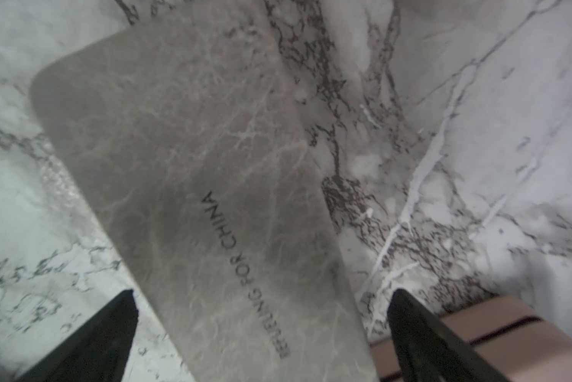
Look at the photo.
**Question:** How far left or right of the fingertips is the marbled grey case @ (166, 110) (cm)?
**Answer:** 2.4 centimeters to the left

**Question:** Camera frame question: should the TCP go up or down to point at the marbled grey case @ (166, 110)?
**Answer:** Up

